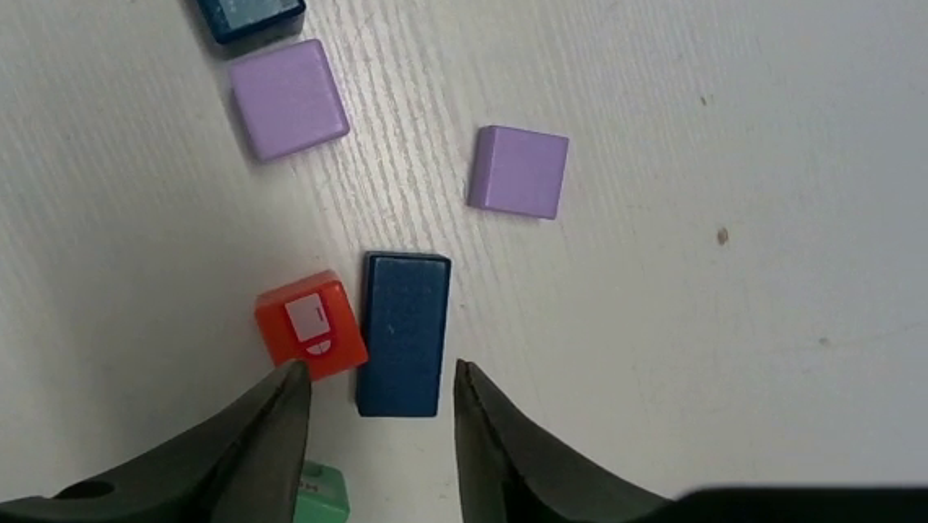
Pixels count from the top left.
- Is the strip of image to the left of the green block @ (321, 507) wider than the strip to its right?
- No
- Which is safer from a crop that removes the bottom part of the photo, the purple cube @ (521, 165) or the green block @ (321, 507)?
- The purple cube
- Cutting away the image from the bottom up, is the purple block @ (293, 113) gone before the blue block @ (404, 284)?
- No
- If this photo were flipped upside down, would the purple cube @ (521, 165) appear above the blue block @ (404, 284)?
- No
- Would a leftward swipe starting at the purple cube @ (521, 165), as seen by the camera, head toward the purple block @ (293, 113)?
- Yes
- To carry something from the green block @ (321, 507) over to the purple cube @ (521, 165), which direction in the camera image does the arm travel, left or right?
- Right
